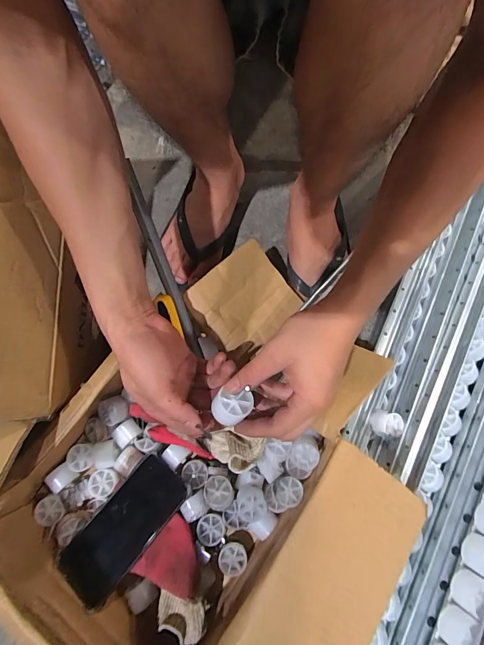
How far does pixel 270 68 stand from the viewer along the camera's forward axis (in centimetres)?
60.2

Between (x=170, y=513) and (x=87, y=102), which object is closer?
(x=87, y=102)

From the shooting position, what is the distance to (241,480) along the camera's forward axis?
1.445ft

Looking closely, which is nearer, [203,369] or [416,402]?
[203,369]

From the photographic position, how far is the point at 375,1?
0.168 metres

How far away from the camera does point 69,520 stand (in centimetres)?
44.0

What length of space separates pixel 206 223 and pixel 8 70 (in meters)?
0.278

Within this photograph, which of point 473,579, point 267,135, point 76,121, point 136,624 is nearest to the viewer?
point 76,121

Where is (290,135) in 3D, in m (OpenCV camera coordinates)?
(0.086, -0.329, 0.605)

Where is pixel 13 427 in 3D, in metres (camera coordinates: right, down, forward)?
(-0.235, 0.108, 0.352)

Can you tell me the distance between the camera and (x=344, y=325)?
277mm

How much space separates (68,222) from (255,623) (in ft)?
1.307

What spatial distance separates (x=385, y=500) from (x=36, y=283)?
43.9 centimetres

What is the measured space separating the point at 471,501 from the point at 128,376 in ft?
1.291

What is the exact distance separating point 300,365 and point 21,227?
1.056 feet

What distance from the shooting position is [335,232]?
0.501 m

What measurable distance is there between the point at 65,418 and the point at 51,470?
11.5cm

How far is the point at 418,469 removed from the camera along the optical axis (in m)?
0.404

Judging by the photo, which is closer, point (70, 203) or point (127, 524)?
point (70, 203)

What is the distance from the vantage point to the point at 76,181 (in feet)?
0.924

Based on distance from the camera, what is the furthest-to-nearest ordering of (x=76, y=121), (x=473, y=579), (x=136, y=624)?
(x=136, y=624)
(x=473, y=579)
(x=76, y=121)

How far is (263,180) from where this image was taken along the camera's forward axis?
0.592 metres

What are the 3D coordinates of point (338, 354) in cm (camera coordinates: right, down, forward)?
(7.8, 2.6, 27.8)
